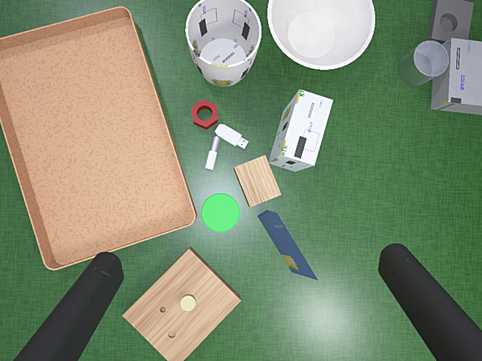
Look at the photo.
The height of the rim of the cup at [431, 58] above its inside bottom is 3 cm.
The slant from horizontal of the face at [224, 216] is 0 degrees.
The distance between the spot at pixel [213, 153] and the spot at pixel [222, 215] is 8 cm.
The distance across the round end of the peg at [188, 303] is 2 cm.
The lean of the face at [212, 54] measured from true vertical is 90 degrees.
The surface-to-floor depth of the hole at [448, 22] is 1 cm.
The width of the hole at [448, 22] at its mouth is 3 cm.
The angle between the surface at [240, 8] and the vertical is 1 degree.
